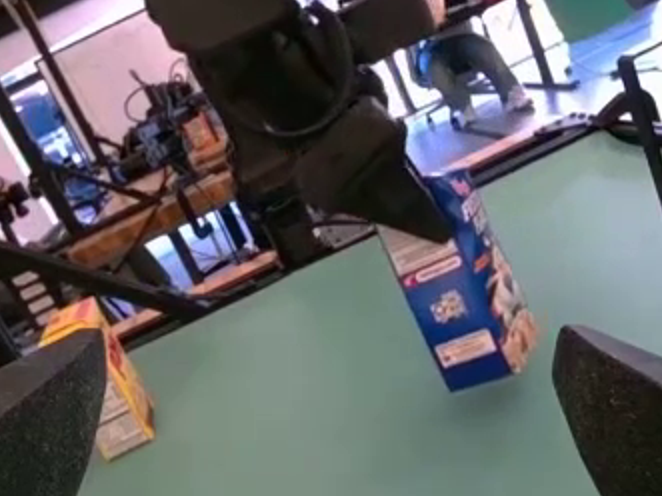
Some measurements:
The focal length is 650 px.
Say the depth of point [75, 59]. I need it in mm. 2582 mm
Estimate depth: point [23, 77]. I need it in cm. 234.6 cm
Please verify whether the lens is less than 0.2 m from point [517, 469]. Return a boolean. false
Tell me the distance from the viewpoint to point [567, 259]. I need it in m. 0.548 m
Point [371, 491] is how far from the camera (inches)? 15.1 in
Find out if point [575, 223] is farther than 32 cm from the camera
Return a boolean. true
